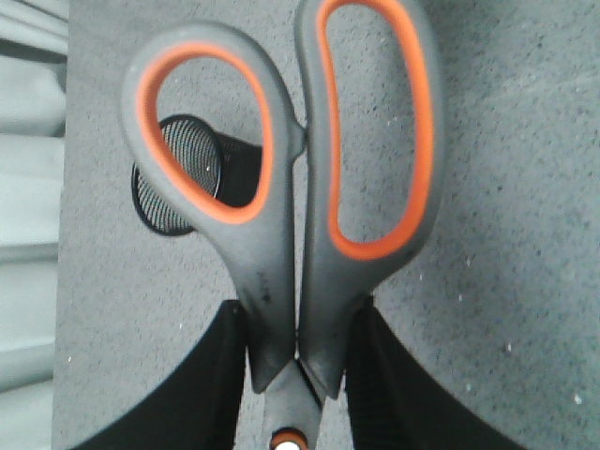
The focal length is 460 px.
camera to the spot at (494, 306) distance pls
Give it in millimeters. approx. 305 millimeters
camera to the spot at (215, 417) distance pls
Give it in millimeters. approx. 68 millimeters
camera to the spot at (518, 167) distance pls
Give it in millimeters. approx. 307 millimeters
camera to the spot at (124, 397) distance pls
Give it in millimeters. approx. 468 millimeters
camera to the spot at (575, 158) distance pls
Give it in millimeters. approx. 291 millimeters
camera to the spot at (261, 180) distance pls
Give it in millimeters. approx. 100 millimeters
